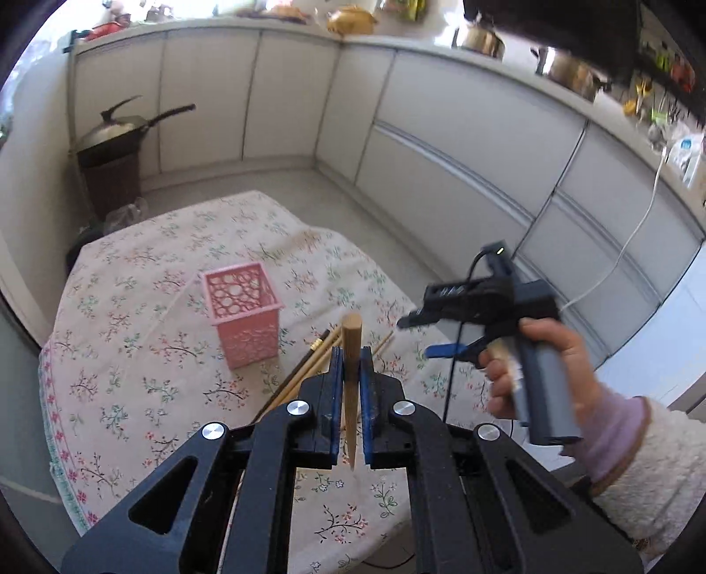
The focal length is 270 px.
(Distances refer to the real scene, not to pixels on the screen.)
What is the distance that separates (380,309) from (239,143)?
3.617 ft

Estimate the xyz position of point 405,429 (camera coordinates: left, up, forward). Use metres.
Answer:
(-0.014, -0.039, 0.068)

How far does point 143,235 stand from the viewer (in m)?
0.398

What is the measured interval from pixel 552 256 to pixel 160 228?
3.021ft

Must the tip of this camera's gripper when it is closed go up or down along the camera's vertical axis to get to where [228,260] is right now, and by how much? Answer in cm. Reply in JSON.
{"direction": "up", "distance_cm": 8.2}

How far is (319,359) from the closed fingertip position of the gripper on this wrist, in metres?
0.223

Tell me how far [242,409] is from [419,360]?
0.255 m

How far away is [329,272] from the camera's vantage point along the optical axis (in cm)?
46.5

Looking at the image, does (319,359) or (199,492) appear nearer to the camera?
(199,492)

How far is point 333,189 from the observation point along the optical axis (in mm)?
1281

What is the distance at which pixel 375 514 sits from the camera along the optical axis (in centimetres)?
22.1

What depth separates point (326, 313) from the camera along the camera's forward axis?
1.329ft

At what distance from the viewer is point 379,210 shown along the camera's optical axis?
44.38 inches

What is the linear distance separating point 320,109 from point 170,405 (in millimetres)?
1378

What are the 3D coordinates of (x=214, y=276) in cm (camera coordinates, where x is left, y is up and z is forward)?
(15.5, 1.4, 27.6)

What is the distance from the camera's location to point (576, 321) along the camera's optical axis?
1.826ft

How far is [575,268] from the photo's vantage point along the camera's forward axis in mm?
535

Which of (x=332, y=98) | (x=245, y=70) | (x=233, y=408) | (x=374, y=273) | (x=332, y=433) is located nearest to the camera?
(x=332, y=433)

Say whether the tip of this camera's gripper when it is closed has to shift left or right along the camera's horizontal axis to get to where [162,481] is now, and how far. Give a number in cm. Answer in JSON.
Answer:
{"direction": "left", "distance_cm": 4.3}

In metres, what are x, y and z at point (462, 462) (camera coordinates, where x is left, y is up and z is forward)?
(-0.029, -0.045, 0.057)

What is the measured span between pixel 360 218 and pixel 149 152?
99.5cm

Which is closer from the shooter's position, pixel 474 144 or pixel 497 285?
pixel 497 285

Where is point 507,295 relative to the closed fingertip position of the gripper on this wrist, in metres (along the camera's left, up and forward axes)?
(-0.125, 0.030, 0.065)

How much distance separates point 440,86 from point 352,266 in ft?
2.295

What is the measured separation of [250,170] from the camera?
1205 mm

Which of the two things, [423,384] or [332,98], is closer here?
[423,384]

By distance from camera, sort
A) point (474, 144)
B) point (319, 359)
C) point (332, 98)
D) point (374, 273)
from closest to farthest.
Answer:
point (319, 359), point (374, 273), point (474, 144), point (332, 98)
